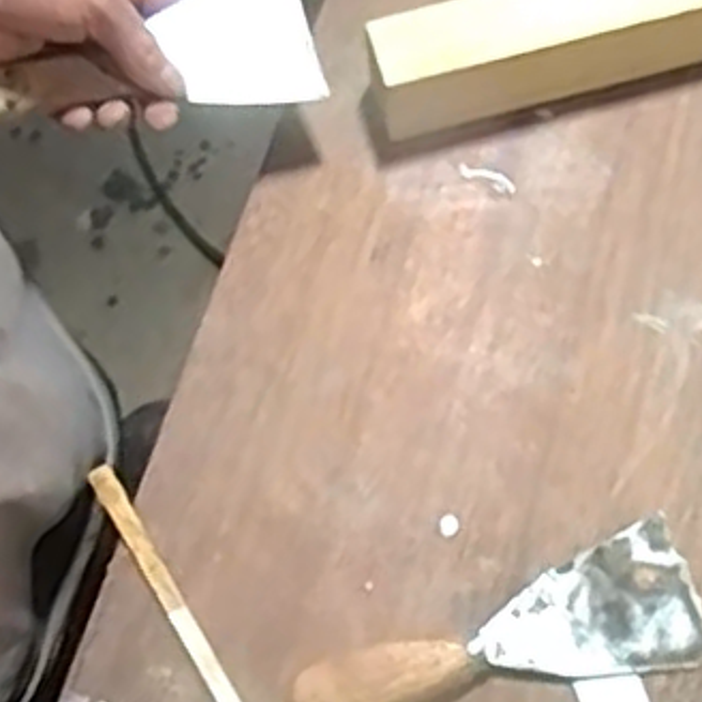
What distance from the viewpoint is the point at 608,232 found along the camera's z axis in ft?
2.022

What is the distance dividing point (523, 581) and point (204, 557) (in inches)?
5.78

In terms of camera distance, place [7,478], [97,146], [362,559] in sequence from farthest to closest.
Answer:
1. [97,146]
2. [362,559]
3. [7,478]

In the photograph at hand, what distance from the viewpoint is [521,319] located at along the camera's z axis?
600 mm

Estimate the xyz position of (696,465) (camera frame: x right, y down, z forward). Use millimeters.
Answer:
(162, 54, 563)

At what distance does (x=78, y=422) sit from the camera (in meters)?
0.596

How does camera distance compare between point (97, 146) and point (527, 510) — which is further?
point (97, 146)

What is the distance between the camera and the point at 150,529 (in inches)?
22.48

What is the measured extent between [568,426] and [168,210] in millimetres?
1134

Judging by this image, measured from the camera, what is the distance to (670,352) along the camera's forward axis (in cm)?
59.1

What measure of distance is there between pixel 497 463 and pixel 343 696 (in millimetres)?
131

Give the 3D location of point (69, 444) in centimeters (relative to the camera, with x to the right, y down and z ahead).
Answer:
(-13.3, 4.4, 58.2)

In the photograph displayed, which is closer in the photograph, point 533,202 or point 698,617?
point 698,617

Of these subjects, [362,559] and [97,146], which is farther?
[97,146]

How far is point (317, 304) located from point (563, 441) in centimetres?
14.1

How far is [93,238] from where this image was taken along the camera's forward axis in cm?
161.5

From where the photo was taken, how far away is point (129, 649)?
0.551 meters

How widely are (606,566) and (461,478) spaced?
78mm

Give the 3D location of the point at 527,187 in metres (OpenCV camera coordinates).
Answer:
(0.092, -0.086, 0.629)

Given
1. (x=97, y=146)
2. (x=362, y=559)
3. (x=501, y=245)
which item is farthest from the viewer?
(x=97, y=146)

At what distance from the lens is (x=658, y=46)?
2.070 ft

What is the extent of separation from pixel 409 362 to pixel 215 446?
103mm

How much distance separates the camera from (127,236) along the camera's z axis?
1.626m
